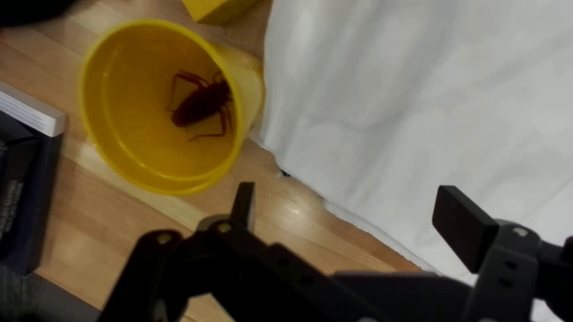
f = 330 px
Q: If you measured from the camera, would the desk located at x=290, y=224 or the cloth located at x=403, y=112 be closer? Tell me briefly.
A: Should be the cloth.
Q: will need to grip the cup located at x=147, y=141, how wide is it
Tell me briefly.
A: I'd put it at 0.087 m.
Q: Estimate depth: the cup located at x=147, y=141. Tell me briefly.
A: 0.208 m from the camera.
